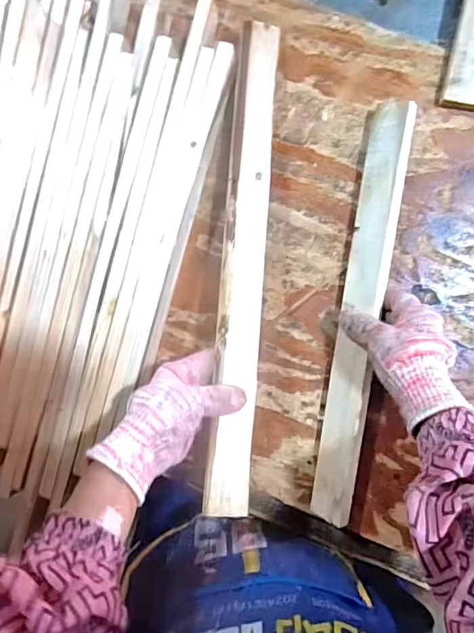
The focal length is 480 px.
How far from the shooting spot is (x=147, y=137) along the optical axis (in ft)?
1.62

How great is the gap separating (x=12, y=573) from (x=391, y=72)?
0.55 metres

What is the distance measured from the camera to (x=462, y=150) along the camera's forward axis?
49.8 centimetres

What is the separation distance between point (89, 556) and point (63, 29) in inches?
19.72

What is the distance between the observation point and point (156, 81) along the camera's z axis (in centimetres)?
49.4

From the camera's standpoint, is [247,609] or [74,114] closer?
[247,609]

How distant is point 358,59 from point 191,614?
55.8 cm

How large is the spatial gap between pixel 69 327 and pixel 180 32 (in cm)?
34.1

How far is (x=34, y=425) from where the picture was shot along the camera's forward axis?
503 mm

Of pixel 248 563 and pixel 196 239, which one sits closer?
pixel 248 563

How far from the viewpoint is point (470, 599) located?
292 millimetres

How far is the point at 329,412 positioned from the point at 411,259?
0.18 m

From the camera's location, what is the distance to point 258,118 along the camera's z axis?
487 millimetres

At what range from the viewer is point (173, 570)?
468mm

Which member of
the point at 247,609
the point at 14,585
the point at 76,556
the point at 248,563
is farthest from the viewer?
the point at 248,563

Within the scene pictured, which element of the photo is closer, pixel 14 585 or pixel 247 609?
pixel 14 585

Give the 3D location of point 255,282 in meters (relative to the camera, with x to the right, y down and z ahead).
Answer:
(0.018, -0.033, 0.463)

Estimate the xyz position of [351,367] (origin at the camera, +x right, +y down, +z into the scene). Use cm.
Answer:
(11.5, 5.1, 48.1)

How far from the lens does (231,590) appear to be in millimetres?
415

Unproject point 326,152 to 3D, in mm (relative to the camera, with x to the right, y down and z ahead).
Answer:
(95, -173, 506)

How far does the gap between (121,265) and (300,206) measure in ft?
0.66

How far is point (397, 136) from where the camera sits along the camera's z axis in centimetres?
47.2

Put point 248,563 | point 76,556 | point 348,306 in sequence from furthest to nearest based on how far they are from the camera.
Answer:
1. point 348,306
2. point 248,563
3. point 76,556
